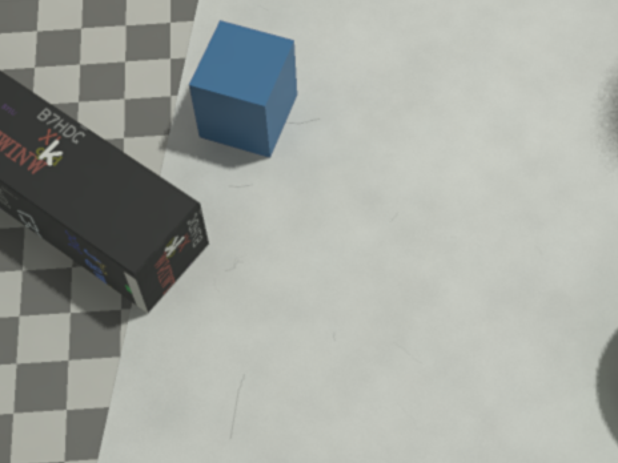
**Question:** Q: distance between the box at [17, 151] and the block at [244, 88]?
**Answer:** Approximately 0.106 m.

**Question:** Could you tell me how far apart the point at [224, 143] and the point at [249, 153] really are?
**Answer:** The distance is about 0.014 m.

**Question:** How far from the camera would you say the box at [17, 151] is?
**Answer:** That's 0.520 m.

